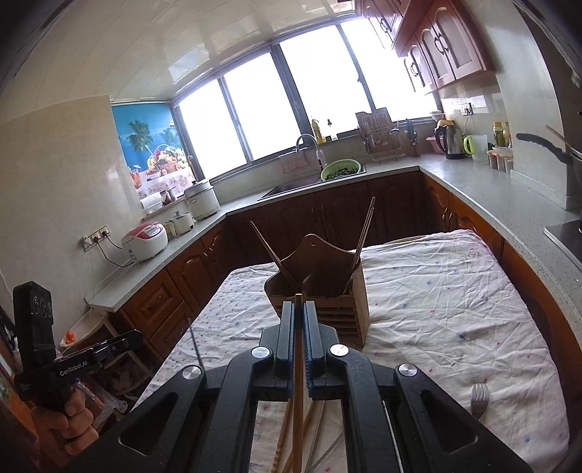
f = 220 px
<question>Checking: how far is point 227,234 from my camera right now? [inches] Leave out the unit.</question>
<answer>65.6</answer>
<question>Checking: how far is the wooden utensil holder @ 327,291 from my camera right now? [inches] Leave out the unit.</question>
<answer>13.8</answer>
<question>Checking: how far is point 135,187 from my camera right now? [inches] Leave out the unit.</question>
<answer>61.2</answer>
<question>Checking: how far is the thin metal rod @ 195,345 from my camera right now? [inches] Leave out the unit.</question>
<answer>18.5</answer>
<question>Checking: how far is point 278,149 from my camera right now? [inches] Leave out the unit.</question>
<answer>81.8</answer>
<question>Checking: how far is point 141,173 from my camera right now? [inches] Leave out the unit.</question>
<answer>63.9</answer>
